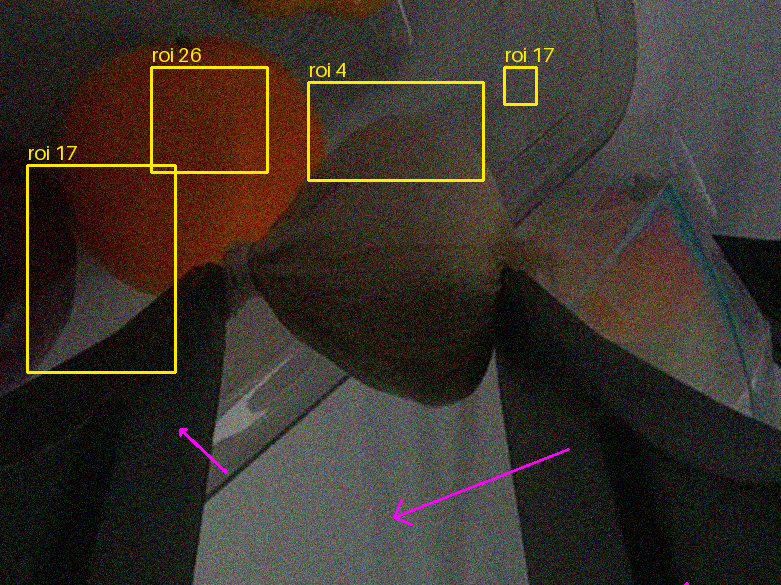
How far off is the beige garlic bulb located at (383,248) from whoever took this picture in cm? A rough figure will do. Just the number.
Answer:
13
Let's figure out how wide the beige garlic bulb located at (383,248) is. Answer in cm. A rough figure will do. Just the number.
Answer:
4
